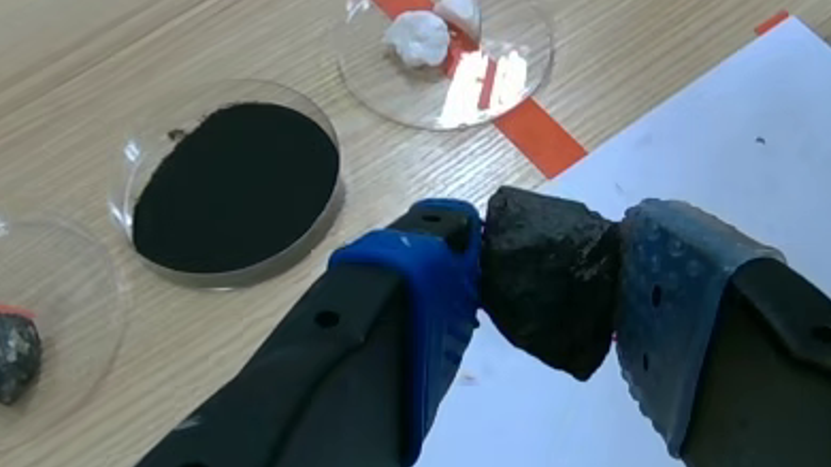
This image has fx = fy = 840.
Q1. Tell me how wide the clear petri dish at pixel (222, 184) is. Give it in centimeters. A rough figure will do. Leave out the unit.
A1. 9

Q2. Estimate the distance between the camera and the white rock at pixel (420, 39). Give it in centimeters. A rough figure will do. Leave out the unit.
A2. 34

